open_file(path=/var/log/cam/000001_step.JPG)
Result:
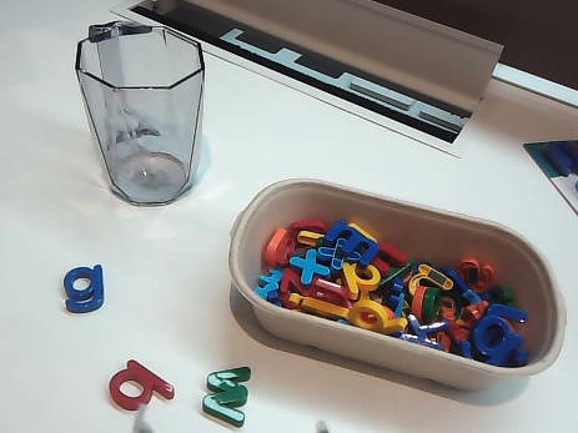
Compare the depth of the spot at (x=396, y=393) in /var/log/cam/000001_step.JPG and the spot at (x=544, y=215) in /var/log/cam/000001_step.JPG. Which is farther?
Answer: The spot at (x=544, y=215) in /var/log/cam/000001_step.JPG is further.
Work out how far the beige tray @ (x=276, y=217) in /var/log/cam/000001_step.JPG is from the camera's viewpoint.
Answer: I'd say 0.370 metres.
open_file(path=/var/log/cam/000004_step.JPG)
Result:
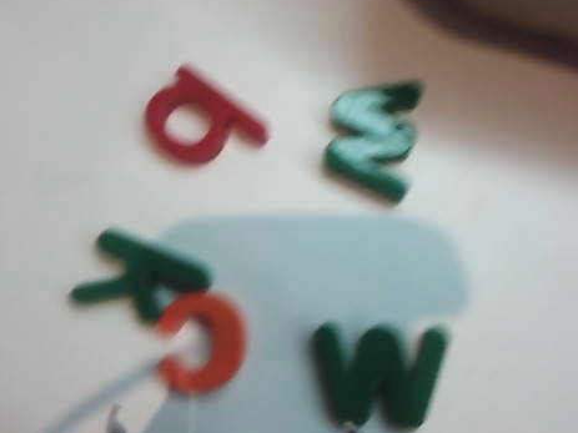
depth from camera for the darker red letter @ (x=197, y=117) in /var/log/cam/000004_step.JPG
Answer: Looks like 0.161 metres.
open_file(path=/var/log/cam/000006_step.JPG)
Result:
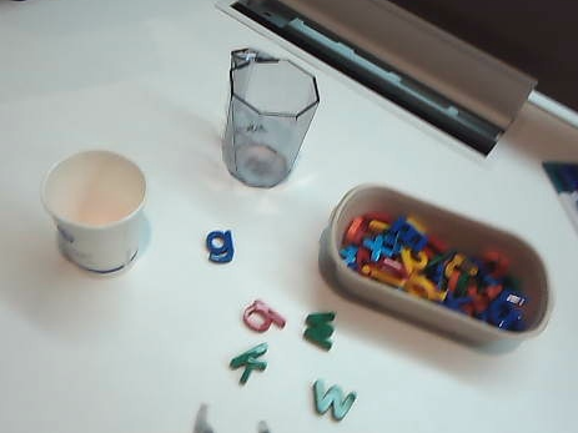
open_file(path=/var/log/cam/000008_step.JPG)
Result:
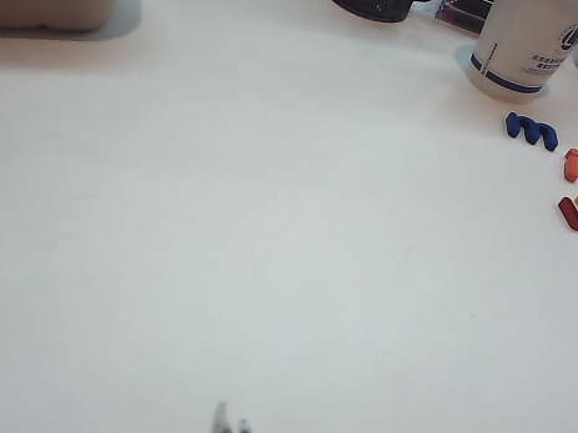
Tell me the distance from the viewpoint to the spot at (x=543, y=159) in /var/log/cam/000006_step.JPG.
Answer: About 0.655 metres.
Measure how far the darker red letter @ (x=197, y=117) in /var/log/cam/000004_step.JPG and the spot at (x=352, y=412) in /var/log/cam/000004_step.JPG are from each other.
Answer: About 0.089 metres, straight-line.
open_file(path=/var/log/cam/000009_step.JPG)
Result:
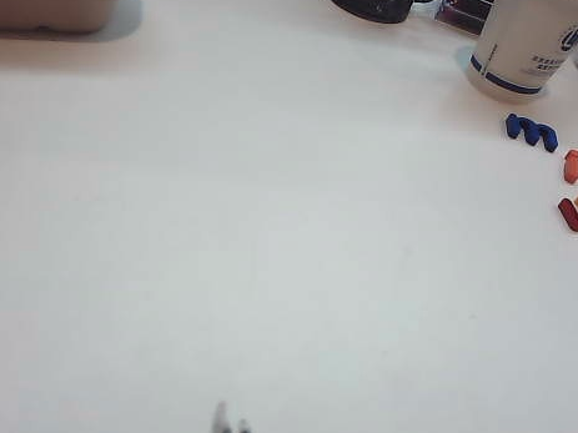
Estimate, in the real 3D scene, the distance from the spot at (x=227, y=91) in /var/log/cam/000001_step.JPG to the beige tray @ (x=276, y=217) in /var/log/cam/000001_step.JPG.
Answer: Close to 0.201 metres.
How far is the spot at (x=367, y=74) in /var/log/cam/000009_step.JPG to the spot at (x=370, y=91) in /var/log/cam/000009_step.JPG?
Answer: Somewhere around 0.022 metres.
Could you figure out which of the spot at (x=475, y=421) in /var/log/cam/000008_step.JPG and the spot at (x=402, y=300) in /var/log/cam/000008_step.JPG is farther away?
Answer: It would be the spot at (x=402, y=300) in /var/log/cam/000008_step.JPG.
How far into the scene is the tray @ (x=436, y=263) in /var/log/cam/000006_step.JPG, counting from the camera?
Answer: Its depth is about 0.492 metres.
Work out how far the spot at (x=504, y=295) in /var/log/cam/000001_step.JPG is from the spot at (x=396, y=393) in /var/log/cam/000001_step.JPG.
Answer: roughly 0.094 metres
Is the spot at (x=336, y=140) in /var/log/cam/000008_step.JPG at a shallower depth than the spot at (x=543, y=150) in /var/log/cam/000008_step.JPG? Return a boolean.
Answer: true
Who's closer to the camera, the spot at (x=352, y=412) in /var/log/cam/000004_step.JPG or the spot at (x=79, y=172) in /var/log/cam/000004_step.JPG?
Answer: The spot at (x=352, y=412) in /var/log/cam/000004_step.JPG sits closer.
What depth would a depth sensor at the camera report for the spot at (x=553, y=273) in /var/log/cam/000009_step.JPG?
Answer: Roughly 0.289 metres.
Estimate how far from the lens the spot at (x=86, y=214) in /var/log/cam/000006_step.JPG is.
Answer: Somewhere near 0.461 metres.
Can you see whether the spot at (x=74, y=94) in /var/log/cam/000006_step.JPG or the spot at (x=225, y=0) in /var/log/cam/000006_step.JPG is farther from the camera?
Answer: My answer is the spot at (x=225, y=0) in /var/log/cam/000006_step.JPG.
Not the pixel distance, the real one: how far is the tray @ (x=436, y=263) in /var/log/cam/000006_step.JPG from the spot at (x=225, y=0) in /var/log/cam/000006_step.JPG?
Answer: Roughly 0.454 metres.
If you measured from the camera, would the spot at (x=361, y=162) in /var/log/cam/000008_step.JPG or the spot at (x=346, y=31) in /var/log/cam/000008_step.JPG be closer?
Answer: Closer: the spot at (x=361, y=162) in /var/log/cam/000008_step.JPG
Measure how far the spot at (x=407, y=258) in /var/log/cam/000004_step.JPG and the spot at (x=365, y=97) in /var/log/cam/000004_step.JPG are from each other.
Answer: ~0.045 metres
